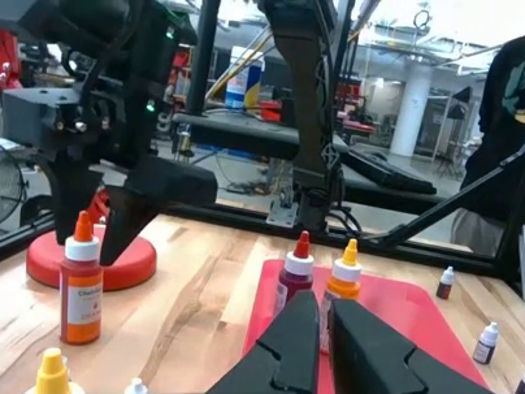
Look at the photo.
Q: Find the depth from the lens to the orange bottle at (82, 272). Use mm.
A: Roughly 360mm.
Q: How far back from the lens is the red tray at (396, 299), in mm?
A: The red tray at (396, 299) sits about 521mm away.
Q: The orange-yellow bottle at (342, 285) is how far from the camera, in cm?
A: About 42.5cm from the camera.
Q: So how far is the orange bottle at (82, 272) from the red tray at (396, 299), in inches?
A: Around 13.9in, point to point.
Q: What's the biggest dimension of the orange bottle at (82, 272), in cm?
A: It's 11.9cm long.
